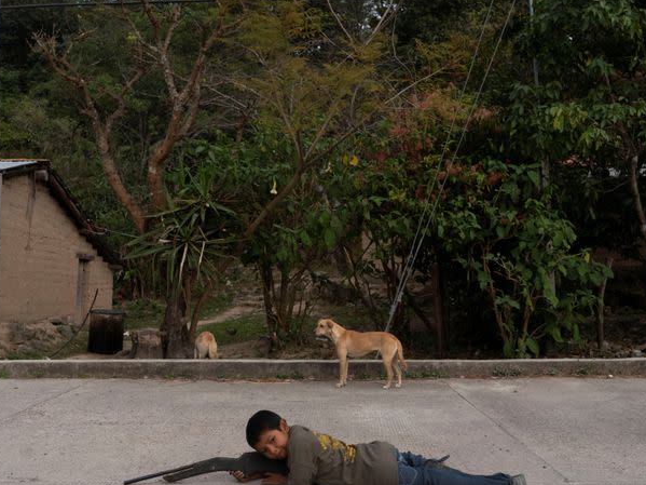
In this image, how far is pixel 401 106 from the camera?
459 inches

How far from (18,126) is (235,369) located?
76.8 ft

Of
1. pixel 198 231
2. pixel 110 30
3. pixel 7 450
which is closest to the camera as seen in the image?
pixel 7 450

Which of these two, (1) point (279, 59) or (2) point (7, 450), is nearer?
(2) point (7, 450)

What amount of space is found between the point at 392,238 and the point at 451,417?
4.39m

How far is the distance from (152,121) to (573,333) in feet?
76.5

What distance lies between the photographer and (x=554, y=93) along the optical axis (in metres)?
10.1

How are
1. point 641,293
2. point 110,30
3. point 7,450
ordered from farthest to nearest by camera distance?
point 110,30, point 641,293, point 7,450

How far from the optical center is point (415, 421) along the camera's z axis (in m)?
6.50

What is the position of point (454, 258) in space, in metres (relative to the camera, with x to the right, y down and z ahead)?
(1.89, 0.23, 10.53)

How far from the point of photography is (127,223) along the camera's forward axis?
81.2 ft

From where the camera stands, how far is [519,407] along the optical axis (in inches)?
279

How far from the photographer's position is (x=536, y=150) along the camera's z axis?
987 centimetres

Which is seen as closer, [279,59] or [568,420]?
[568,420]

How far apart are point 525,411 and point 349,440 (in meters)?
2.00

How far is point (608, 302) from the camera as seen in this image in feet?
50.1

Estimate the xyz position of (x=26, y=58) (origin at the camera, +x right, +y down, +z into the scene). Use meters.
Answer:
(-15.80, -9.77, 39.43)

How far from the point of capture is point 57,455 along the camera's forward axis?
18.1ft

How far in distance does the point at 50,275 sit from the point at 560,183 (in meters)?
10.9

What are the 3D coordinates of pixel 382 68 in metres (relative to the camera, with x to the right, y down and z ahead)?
(1.33, -3.90, 16.57)

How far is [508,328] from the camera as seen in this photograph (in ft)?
33.8

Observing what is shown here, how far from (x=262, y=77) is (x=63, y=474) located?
326 inches

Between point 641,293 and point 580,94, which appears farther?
point 641,293
